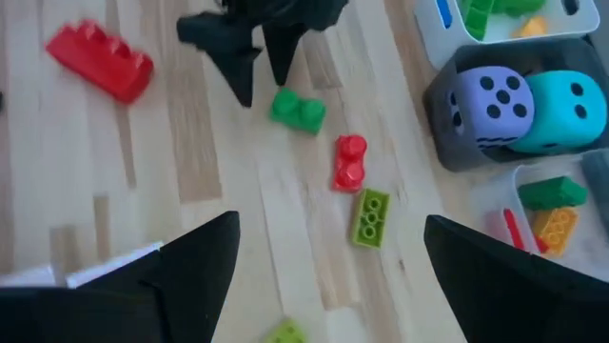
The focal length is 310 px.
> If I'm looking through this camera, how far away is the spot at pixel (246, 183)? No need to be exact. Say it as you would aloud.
Fourteen inches
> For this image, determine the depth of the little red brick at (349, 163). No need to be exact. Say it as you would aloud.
Fourteen inches
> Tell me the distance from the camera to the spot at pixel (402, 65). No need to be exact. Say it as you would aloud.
Seventeen inches
